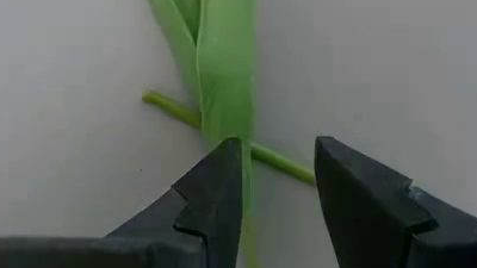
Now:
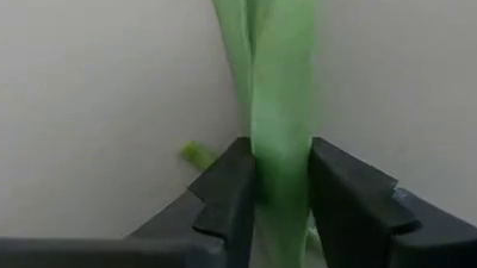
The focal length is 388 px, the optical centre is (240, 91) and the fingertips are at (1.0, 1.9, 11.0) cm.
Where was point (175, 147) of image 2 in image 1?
[137, 96]
